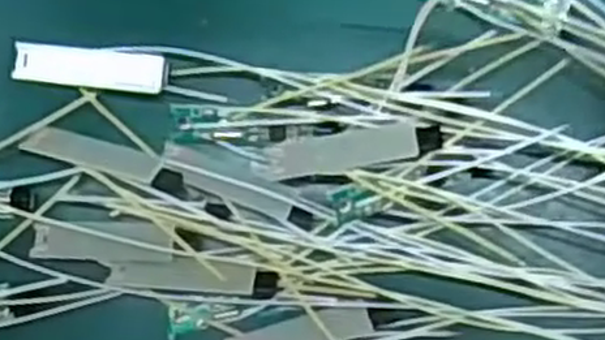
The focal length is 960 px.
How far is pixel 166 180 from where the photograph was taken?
0.208m

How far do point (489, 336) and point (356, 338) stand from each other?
0.098ft

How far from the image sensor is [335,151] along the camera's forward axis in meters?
0.204

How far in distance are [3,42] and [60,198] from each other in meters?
0.040

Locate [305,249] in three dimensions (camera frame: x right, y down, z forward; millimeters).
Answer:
(1, 17, 209)

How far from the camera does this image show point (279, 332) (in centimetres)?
20.8

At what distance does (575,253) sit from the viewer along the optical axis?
214 mm

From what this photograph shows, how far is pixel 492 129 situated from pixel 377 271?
3.9 cm

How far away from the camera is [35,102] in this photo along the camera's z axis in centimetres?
21.8

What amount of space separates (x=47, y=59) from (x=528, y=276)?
0.382 ft

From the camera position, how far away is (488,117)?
0.676 ft

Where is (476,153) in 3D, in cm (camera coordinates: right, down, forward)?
(3.7, -0.3, 20.6)

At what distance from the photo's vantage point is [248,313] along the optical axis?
0.211 m

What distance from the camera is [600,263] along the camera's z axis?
0.702 feet

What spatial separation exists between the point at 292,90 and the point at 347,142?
18mm

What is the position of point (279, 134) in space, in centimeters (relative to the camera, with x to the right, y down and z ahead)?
(-0.5, -0.8, 21.4)

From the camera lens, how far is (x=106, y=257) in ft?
0.688

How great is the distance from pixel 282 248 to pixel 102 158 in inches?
1.72
